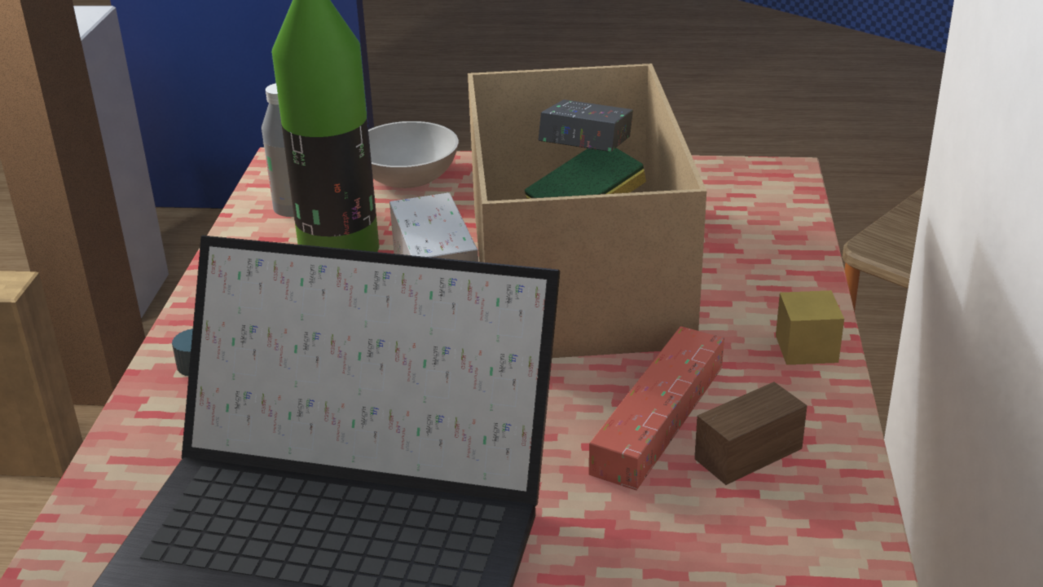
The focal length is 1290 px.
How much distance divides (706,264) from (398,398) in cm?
44.5

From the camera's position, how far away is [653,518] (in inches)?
40.67

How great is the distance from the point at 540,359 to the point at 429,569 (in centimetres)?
18.7

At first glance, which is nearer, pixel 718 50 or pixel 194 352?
pixel 194 352

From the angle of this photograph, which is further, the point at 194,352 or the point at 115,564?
the point at 194,352

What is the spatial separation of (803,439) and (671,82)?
3191 mm

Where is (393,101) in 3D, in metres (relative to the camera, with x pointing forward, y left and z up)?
(4.099, 0.409, 0.612)

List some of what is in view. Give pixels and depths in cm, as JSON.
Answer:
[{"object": "box", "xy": [655, 408], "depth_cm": 109.7}, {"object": "cube", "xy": [809, 327], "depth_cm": 118.5}]

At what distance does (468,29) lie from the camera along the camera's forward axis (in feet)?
15.176

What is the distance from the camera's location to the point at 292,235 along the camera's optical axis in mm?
1441

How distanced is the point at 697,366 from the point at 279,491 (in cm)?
38.0

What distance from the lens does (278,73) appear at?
50.31 inches

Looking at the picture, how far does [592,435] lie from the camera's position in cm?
112.4

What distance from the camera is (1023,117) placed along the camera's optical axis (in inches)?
46.86

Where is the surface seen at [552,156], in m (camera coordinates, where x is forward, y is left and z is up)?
(1.441, -0.035, 0.153)

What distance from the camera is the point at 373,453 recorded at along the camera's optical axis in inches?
41.69

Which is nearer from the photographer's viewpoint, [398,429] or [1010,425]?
[398,429]

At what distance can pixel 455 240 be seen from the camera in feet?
4.128
